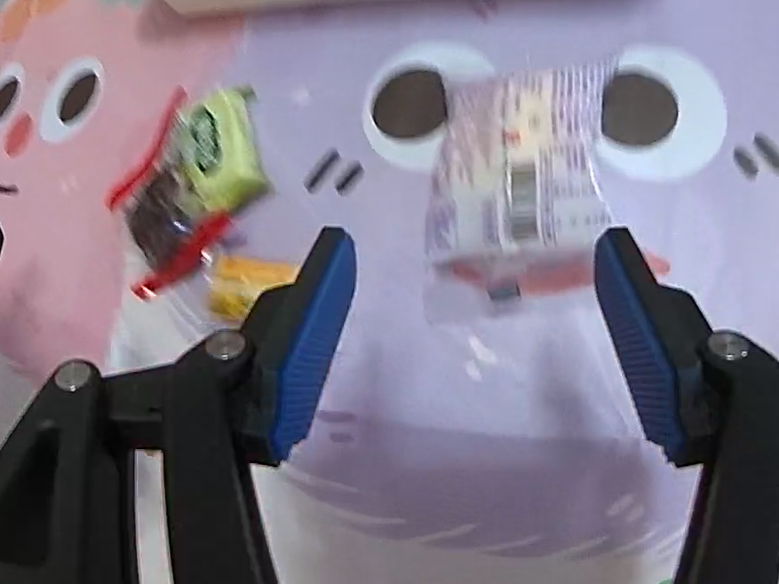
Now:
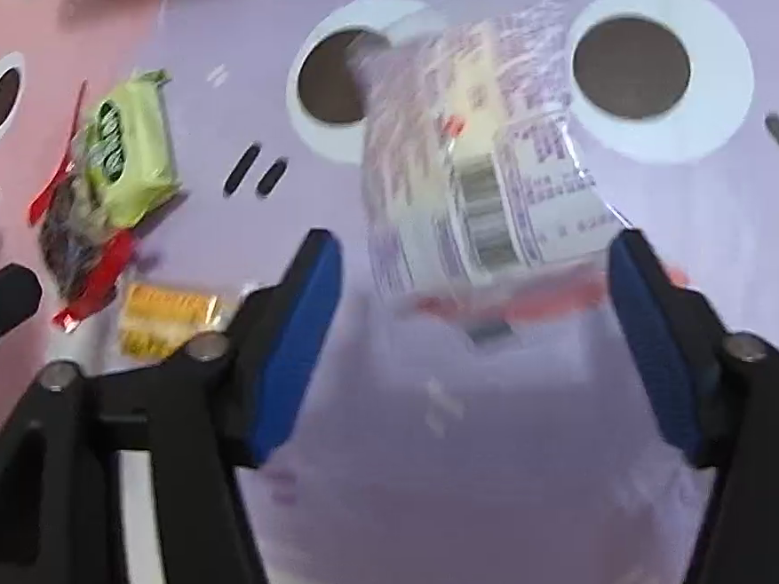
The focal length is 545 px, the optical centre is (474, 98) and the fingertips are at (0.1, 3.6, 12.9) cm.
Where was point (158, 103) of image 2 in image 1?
[247, 113]
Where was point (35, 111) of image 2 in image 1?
[116, 110]
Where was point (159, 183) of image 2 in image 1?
[251, 177]
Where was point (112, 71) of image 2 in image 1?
[198, 83]
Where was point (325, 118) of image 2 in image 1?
[394, 134]
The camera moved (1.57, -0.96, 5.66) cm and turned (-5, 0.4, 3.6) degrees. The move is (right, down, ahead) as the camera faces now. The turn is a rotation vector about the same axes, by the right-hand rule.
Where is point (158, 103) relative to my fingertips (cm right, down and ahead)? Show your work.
Match in image 1: (247, 113)
Lens distortion: too large to triangulate
Depth by eye ≈ 19.9 cm
Right of the camera ≈ -13.1 cm
Down from the camera ≈ 0.2 cm
From the fingertips = (right, down, depth) − fingertips = (-13.1, 0.2, 19.9) − (0.1, 3.6, 12.9) = (-13.2, -3.4, 7.0) cm
Would the fingertips close on that exact spot? no
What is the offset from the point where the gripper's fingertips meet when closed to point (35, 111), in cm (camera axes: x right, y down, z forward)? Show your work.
Match in image 1: (116, 110)
Lens distortion: too large to triangulate
Depth by eye ≈ 22.5 cm
Right of the camera ≈ -23.8 cm
Down from the camera ≈ 0.7 cm
From the fingertips = (right, down, depth) − fingertips = (-23.8, 0.7, 22.5) − (0.1, 3.6, 12.9) = (-23.9, -2.9, 9.6) cm
Would the fingertips close on that exact spot? no
